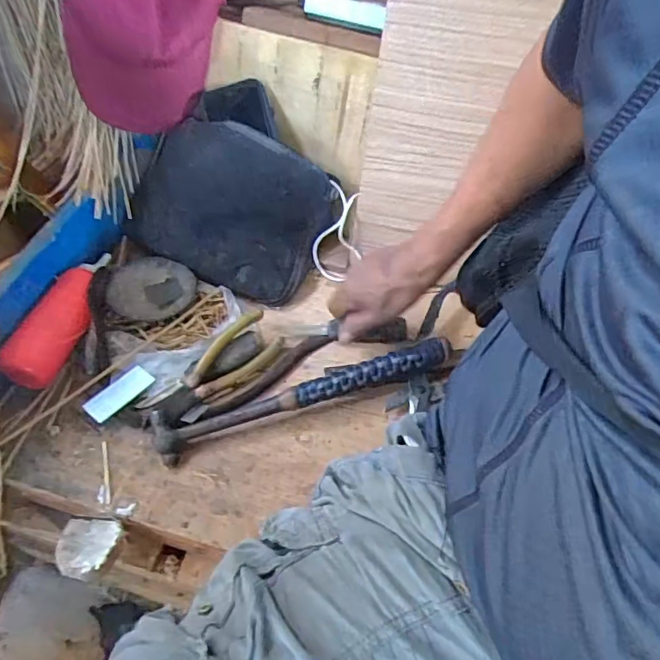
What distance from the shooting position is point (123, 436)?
0.503 m

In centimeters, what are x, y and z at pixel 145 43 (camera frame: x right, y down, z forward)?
(-19.8, -30.8, 54.7)

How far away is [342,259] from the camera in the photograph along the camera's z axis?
652 millimetres

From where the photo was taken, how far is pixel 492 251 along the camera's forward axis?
422mm

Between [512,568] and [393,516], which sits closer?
[512,568]

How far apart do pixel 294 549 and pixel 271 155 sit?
41.6 centimetres

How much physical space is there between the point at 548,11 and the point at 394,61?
144mm

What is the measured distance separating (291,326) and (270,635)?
0.345 metres

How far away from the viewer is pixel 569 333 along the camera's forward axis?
0.241m

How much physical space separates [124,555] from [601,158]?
52.3cm

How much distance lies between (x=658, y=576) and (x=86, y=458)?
46.4 cm

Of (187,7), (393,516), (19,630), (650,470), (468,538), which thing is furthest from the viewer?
(19,630)

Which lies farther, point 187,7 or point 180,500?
point 187,7

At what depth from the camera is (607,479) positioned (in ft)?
0.695

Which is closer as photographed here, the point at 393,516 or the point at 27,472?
the point at 393,516

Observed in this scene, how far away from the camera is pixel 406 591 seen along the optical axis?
0.322 metres

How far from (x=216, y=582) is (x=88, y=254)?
41.1 cm

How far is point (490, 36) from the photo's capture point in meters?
0.488

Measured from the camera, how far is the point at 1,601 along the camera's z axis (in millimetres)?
664

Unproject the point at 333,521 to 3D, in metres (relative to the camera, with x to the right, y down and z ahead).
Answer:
(0.002, 0.134, 0.358)

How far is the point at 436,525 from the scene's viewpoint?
0.320 meters

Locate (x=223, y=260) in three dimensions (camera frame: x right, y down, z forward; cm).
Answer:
(-12.7, -8.2, 60.3)

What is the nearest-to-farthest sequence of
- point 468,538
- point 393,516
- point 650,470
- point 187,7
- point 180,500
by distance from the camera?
point 650,470
point 468,538
point 393,516
point 180,500
point 187,7
